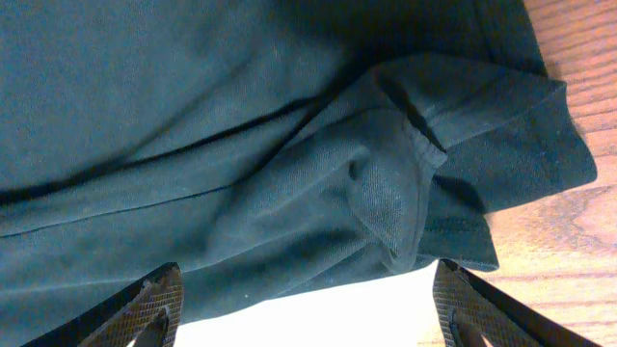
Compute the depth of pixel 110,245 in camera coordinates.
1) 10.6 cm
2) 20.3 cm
2) 20.3 cm
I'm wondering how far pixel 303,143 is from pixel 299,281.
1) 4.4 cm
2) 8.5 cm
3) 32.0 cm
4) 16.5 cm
2) 8.5 cm
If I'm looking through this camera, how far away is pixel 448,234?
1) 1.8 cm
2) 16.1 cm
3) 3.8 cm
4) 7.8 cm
2) 16.1 cm
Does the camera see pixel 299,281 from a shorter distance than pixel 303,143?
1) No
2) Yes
1) No
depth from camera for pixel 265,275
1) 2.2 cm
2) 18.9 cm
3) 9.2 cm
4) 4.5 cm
2) 18.9 cm
